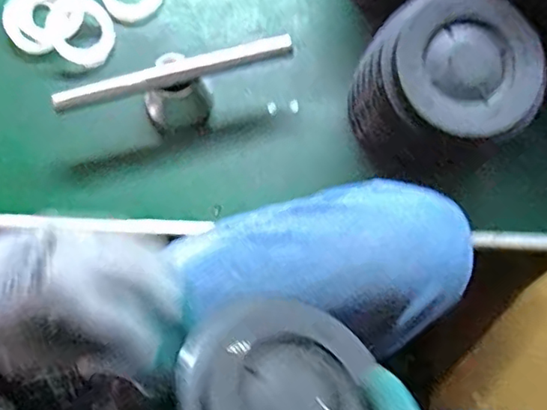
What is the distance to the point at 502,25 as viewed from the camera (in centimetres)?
44.5

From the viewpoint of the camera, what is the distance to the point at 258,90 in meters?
0.554

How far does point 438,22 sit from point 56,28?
0.335 meters

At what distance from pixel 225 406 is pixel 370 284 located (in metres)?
0.135

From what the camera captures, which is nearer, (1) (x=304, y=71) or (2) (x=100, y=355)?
(2) (x=100, y=355)

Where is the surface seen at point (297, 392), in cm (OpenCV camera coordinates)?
(1.3, 10.3, 32.6)

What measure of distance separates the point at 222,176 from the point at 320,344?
0.760ft

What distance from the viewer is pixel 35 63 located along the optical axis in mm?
551

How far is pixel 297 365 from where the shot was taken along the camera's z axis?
0.334m

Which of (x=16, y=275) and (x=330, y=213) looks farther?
(x=330, y=213)

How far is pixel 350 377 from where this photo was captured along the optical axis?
0.339 meters

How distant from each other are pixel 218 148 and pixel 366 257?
8.07 inches

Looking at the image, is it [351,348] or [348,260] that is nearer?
[351,348]

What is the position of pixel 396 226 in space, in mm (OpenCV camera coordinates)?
(84, 15, 407)

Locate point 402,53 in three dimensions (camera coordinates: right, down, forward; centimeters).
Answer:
(9.5, -11.3, 44.2)

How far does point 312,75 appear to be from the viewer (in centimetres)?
56.0

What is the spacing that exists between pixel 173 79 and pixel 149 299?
213mm

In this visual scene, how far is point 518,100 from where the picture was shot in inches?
17.23

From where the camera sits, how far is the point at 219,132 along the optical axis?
1.800ft

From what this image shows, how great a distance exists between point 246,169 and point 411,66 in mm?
174

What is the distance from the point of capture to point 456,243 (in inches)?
16.44

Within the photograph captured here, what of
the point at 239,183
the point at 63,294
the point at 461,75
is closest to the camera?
the point at 63,294

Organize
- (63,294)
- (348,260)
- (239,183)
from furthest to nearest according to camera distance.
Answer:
(239,183) → (348,260) → (63,294)
